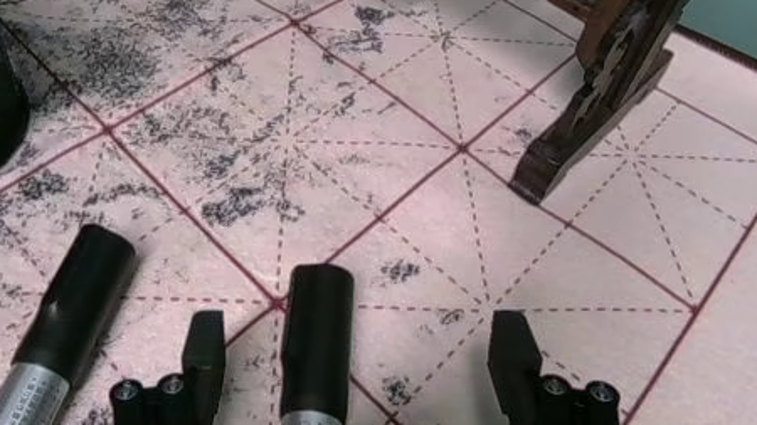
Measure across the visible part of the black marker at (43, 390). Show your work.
Real size ≈ 1.7 cm
Edge pixels: (9, 373), (65, 401)
Size in pixels = sqrt((65 - 9)^2 + (401 - 373)^2) = 63 px
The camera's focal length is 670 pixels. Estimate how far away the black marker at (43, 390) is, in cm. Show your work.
Depth = focal length * real size / size in pixels = 670 * 1.7 / 63 = 18.1 cm
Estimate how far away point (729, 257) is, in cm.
23.8
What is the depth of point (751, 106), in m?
0.295
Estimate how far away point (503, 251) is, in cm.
23.4
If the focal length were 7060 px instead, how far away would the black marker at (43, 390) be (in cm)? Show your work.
Depth = focal length * real size / size in pixels = 7060 * 1.7 / 63 = 190.5 cm
